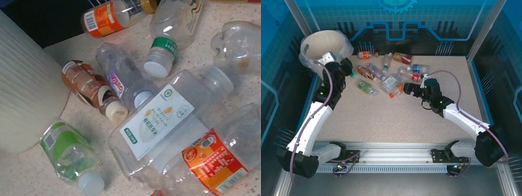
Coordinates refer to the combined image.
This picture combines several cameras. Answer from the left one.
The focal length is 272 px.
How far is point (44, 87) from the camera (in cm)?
50.7
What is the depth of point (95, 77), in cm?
45.3
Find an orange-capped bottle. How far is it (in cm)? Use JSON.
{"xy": [205, 167], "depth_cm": 25.8}
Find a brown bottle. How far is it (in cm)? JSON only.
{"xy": [88, 85], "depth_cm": 44.3}
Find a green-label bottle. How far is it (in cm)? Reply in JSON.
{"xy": [67, 153], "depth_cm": 37.7}
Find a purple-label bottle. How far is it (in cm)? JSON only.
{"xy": [122, 78], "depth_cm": 39.3}
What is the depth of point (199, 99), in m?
0.299
